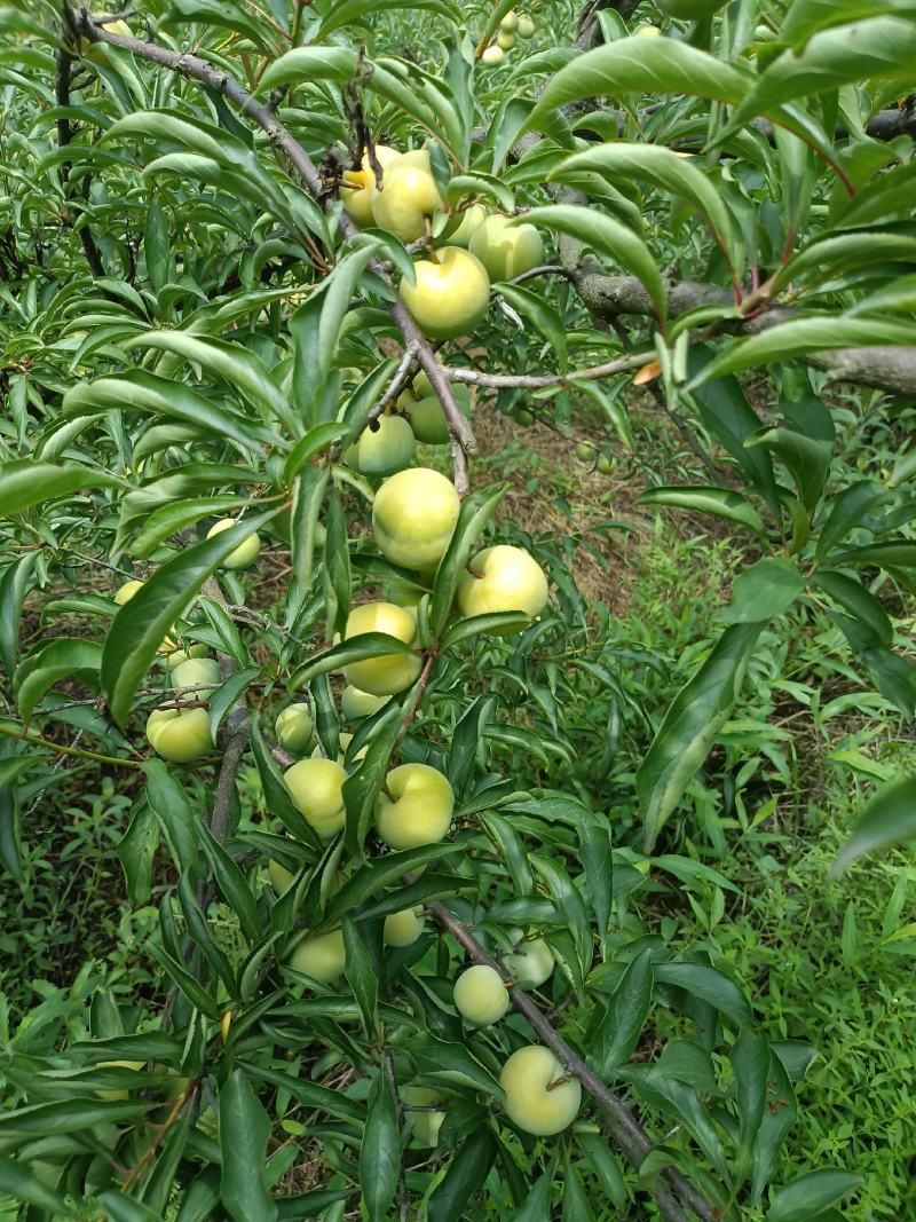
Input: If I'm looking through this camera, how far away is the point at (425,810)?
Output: 58.3 centimeters.
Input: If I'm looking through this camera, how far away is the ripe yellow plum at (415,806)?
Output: 58.3 centimeters.
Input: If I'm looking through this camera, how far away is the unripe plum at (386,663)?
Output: 53.3 centimeters.
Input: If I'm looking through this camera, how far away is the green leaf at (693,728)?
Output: 45.5 centimeters.
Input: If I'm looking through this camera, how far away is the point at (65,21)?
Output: 72.6 centimeters.
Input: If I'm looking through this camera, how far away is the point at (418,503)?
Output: 50.5 centimeters.
